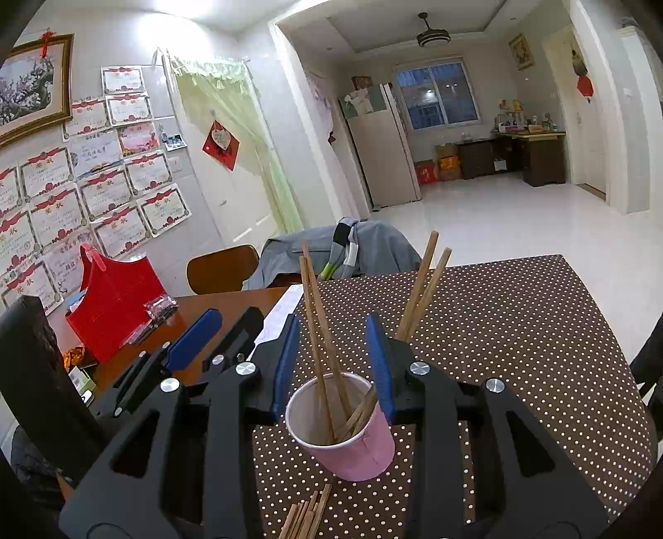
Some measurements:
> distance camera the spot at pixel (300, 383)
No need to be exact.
Approx. 35 cm
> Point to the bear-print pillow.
Can't see any bear-print pillow
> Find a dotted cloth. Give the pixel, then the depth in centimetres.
(518, 331), 29 cm
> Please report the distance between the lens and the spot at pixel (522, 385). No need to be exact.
Approx. 22 cm
